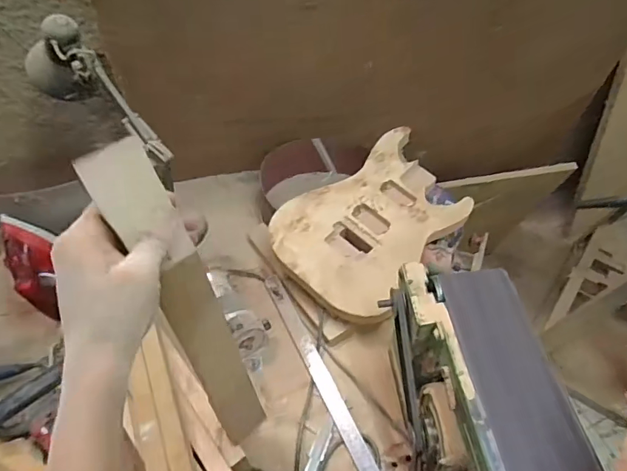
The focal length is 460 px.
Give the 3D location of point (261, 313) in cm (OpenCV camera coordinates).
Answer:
(-9.8, 15.6, 91.0)

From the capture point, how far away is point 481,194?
1.284m

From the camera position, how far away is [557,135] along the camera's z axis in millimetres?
1490

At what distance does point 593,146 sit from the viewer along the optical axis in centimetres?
157.7

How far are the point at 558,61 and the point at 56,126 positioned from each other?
136.0 centimetres

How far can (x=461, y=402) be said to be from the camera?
1.694ft

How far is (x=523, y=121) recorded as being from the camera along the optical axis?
148.7 centimetres

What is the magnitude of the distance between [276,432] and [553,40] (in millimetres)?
1249

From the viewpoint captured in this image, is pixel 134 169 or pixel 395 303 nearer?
pixel 134 169

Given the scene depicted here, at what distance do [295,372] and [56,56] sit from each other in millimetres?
679

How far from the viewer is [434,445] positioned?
59.7 cm

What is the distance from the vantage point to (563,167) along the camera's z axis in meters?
1.193

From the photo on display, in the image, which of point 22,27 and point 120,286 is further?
point 22,27

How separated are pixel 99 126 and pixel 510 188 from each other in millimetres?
1090

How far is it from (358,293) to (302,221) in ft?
0.602

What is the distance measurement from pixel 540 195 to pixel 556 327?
1.465ft

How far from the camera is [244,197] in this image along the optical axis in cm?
112.6

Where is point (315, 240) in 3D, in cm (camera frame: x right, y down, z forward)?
(0.7, 1.1, 88.3)

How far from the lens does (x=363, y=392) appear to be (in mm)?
806

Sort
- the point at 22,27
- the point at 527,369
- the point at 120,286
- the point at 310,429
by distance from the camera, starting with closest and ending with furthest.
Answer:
the point at 120,286
the point at 527,369
the point at 310,429
the point at 22,27

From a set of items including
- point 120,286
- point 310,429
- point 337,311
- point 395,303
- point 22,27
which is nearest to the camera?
point 120,286

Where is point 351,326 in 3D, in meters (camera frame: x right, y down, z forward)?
(0.072, 0.172, 0.849)

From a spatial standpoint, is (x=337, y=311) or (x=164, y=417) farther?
(x=337, y=311)
